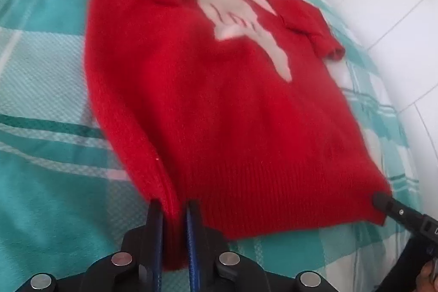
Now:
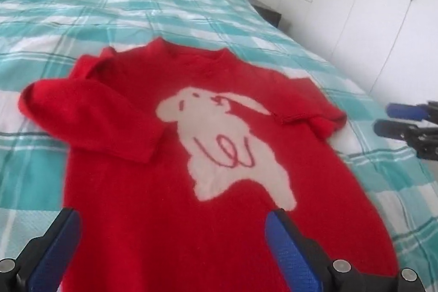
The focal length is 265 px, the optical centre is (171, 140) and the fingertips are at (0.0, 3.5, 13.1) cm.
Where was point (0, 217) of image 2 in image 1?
[2, 36]
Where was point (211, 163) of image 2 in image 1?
[226, 27]
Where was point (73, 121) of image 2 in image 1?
out of view
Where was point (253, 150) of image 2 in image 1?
[260, 31]
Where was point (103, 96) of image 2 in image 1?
out of view
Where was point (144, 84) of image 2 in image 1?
out of view
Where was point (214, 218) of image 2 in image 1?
[227, 56]
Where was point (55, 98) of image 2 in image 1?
out of view
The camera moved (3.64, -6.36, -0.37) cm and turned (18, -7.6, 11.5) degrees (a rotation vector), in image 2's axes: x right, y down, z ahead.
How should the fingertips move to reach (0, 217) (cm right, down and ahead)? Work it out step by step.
In image 1: (2, 36)
Lens distortion: too large to triangulate
Depth by eye ≈ 17.7 cm
Right of the camera ≈ -14.0 cm
Down from the camera ≈ 6.3 cm
Offset = (right, down, depth) − fingertips = (-14.0, 6.3, 17.7) − (0.0, 3.5, 13.1) = (-14.0, 2.8, 4.6) cm
Between the fingers? no
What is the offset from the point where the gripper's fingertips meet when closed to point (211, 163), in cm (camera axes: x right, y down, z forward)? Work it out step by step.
In image 1: (226, 27)
Lens distortion: too large to triangulate
Depth by eye ≈ 26.4 cm
Right of the camera = (x − centre x) × depth ÷ focal length = (211 − 171) × 26.4 ÷ 265 = 4.0 cm
Down from the camera = (y − centre y) × depth ÷ focal length = (163 − 140) × 26.4 ÷ 265 = 2.3 cm
Offset = (right, down, depth) − fingertips = (4.0, 2.3, 26.4) − (0.0, 3.5, 13.1) = (4.0, -1.2, 13.3) cm
Between the fingers? no
